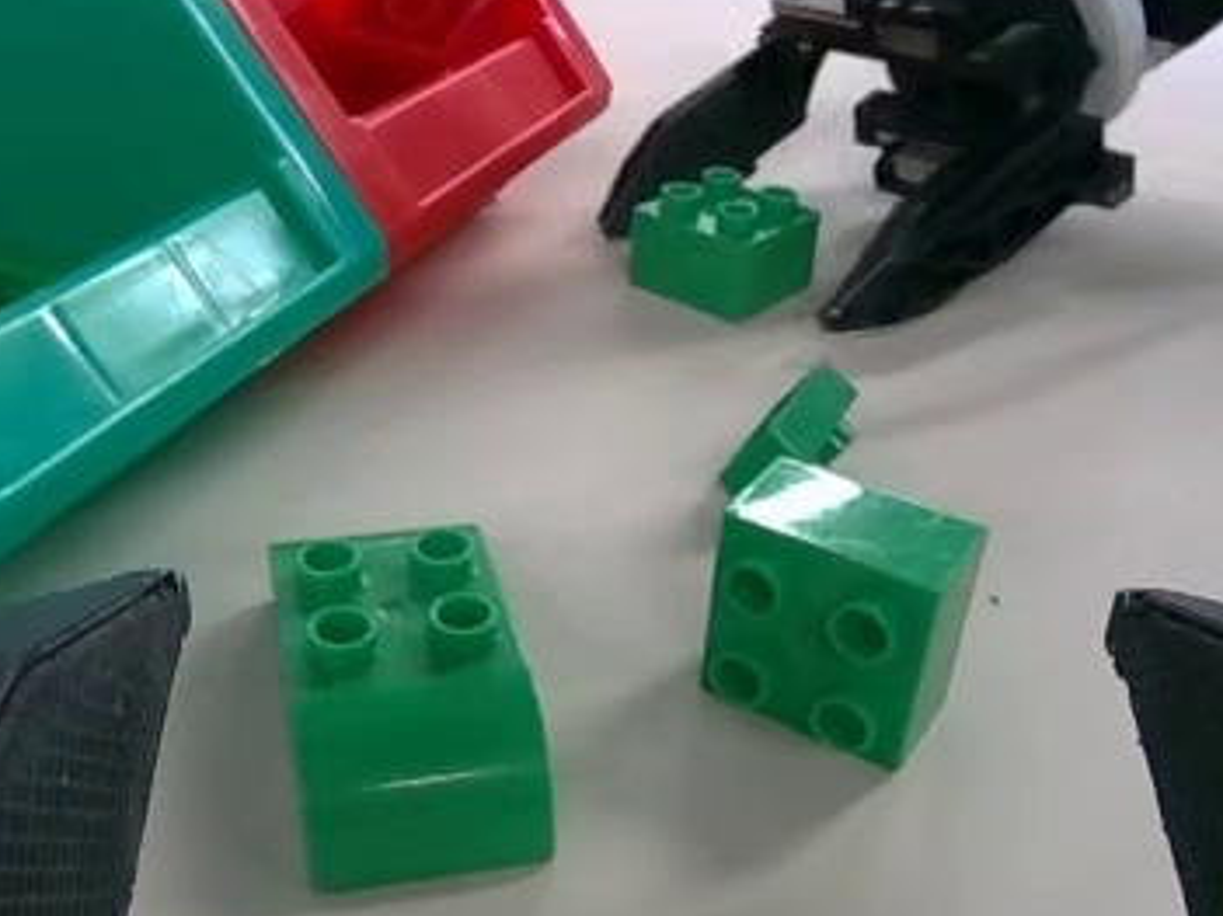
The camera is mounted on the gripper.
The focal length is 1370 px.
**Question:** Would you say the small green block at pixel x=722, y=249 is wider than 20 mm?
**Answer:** Yep.

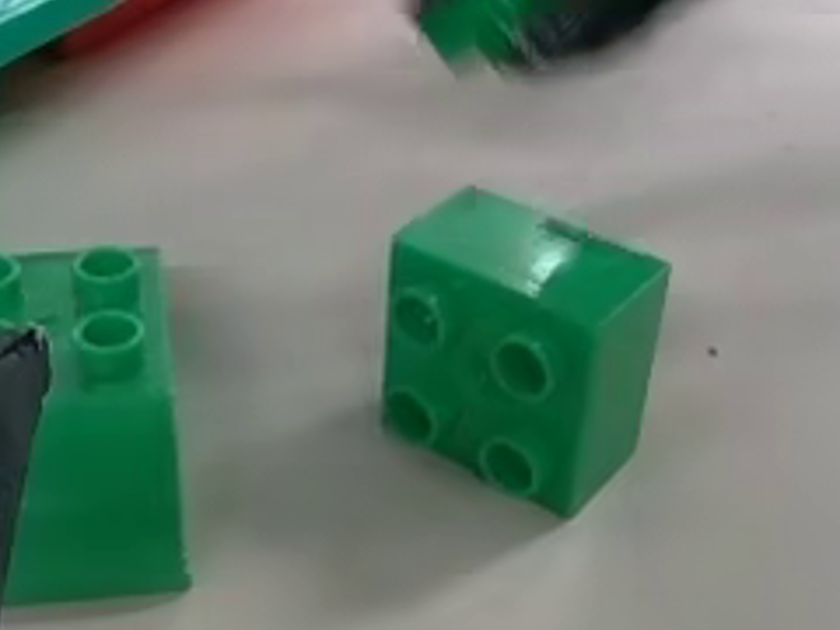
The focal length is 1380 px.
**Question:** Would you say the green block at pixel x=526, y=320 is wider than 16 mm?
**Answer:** Yep.

